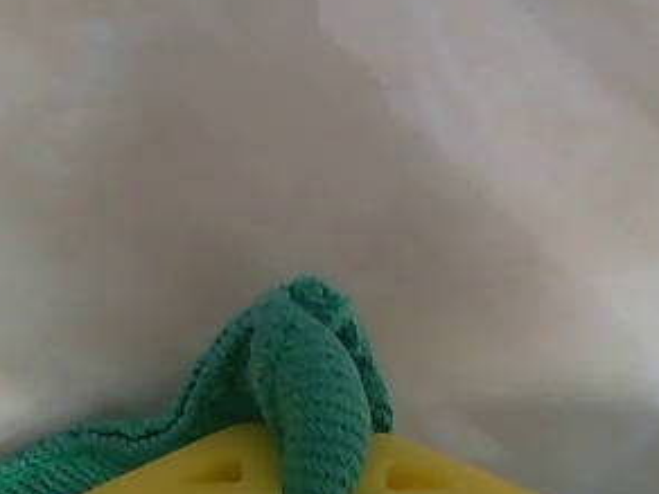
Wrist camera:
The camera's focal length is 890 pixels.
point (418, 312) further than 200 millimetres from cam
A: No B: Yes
A: No

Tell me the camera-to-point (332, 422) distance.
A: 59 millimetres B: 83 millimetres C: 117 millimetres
B: 83 millimetres

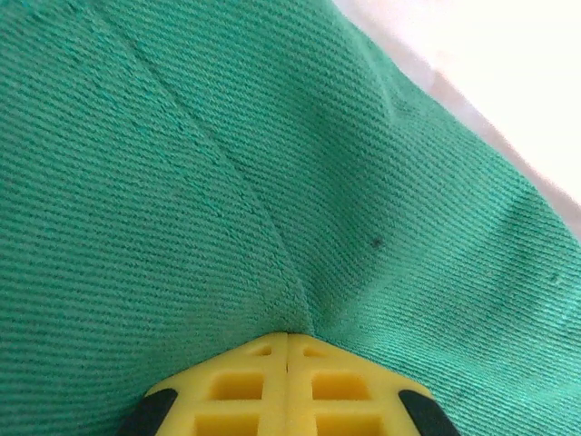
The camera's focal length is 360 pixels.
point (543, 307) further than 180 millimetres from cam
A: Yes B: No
B: No

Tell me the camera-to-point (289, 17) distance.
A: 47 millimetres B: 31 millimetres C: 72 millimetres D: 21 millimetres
C: 72 millimetres

